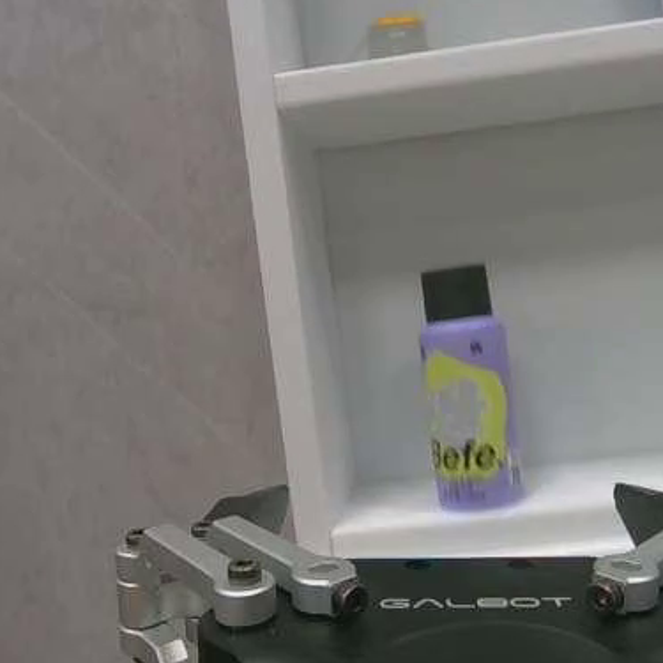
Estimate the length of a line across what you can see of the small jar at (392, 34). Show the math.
Real span ≈ 3.4 cm
Opposite edges: (366, 38), (425, 31)
Apparent span = √((425 − 366)² + (38 − 31)²) = 59 px
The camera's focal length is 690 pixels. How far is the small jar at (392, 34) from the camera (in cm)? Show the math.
Depth = focal length × real span / apparent span = 690 × 3.4 / 59 = 39.8 cm
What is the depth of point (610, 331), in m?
0.419
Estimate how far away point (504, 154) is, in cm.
41.9
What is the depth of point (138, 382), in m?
0.447
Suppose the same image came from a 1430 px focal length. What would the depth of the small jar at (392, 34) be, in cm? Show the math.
Depth = focal length × real span / apparent span = 1430 × 3.4 / 59 = 82.4 cm
